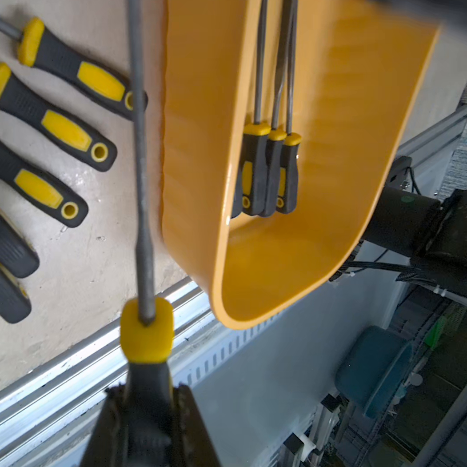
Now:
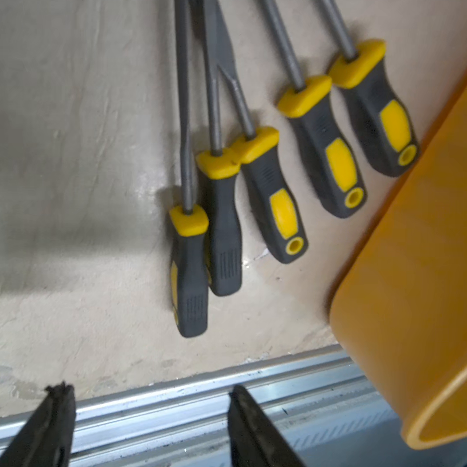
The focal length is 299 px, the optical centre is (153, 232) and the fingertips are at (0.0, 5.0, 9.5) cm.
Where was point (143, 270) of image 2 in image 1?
out of view
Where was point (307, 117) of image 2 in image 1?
[6, 102]
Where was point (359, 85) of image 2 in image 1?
[37, 60]
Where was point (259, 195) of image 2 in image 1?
[7, 181]
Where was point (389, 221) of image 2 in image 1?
[165, 156]
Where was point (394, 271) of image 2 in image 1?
[177, 197]
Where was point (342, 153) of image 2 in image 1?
[59, 119]
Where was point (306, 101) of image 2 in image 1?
out of view
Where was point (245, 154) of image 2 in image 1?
out of view
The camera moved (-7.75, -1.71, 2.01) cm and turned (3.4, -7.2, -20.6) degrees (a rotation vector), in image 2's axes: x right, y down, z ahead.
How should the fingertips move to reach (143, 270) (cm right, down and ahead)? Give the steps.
Same point in image 1: out of view, so can't triangulate
Depth by eye ~ 12.9 cm
Right of the camera = (x - centre x) * depth / focal length = (143 - 153) * 12.9 / 299 = -0.4 cm
Down from the camera = (y - centre y) * depth / focal length = (270 - 232) * 12.9 / 299 = 1.6 cm
Offset = (right, down, depth) - fingertips = (-0.4, 1.6, 12.9) - (0.0, 5.0, 9.5) = (-0.4, -3.4, 3.4) cm
Between the fingers? no
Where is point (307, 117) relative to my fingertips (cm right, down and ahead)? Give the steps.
Same point in image 1: (6, 102)
Lens distortion: small
Corrected for the turn = (6, 102) rotated by (-3.4, 7.2, 20.6) degrees = (100, 93)
Shift in x = 100 - 307 = -207 px
Pixels from centre = 100 - 153 = -53 px
Depth = (focal length * move right - pixels from centre * move ahead) / shift = (299 * (-7.75) - (-53) * 2.01) / (-207) = (-2317.25 - (-106.53)) / (-207) = -2210.72 / (-207) = 10.7 cm
Right of the camera ~ 5.5 cm
Down from the camera ~ -3.9 cm
Offset = (right, down, depth) - fingertips = (5.5, -3.9, 10.7) - (0.0, 5.0, 9.5) = (5.5, -8.9, 1.2) cm
Between the fingers? no
